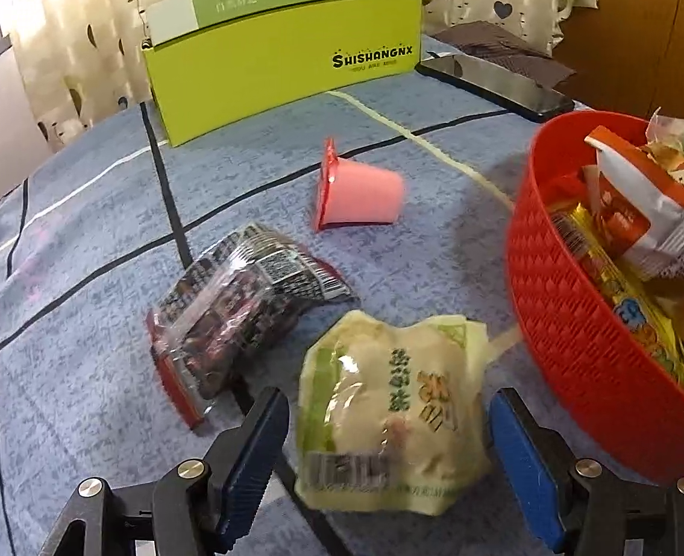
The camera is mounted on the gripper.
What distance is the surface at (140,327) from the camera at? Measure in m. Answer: 0.166m.
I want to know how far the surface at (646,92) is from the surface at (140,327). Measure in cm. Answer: 105.7cm.
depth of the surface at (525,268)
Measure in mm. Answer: 133mm.
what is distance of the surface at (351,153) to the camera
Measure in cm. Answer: 24.1cm.
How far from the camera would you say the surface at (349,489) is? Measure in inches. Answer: 4.0in.
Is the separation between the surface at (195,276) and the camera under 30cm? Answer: Yes.
